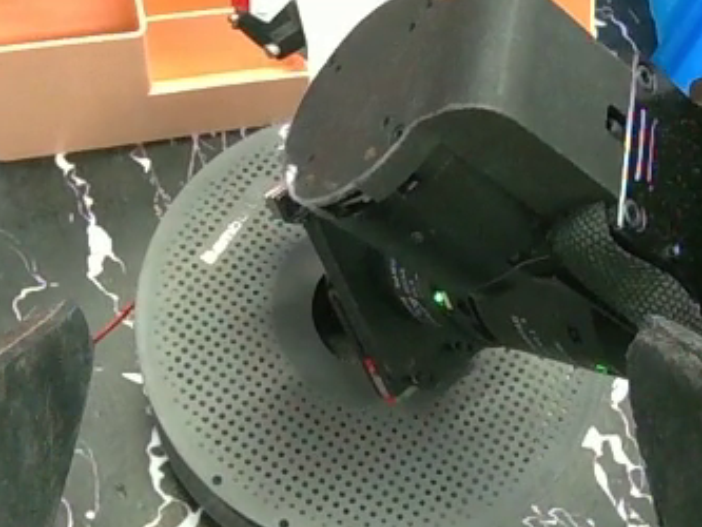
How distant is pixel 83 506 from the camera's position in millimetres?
402

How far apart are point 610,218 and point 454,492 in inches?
7.55

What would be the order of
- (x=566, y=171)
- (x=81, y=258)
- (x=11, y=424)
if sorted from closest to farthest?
1. (x=11, y=424)
2. (x=566, y=171)
3. (x=81, y=258)

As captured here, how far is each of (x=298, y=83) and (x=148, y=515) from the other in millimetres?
221

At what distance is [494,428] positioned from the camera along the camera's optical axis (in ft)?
1.209

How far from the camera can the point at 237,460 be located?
1.152 feet

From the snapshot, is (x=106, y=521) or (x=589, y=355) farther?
(x=106, y=521)

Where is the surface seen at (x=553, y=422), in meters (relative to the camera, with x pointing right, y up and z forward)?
(0.082, -0.064, 0.372)

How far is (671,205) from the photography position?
0.200 meters

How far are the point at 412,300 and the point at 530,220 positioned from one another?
0.329ft

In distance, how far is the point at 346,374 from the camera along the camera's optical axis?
0.371m

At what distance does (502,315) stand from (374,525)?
142mm

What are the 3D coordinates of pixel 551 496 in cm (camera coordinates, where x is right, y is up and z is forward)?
(9.3, -10.8, 42.8)

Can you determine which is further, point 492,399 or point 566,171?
point 492,399

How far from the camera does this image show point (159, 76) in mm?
467

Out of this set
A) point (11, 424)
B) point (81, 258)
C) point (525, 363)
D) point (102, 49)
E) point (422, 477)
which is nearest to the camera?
point (11, 424)

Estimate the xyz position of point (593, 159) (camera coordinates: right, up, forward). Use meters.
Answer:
(0.050, 0.022, 0.188)

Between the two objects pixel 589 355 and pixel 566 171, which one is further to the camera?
pixel 589 355

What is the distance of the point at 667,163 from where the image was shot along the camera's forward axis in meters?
0.204

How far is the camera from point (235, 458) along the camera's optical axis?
1.153 ft

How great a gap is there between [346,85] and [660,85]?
0.075 m

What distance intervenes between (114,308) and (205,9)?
6.43 inches

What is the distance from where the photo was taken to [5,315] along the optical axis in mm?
433
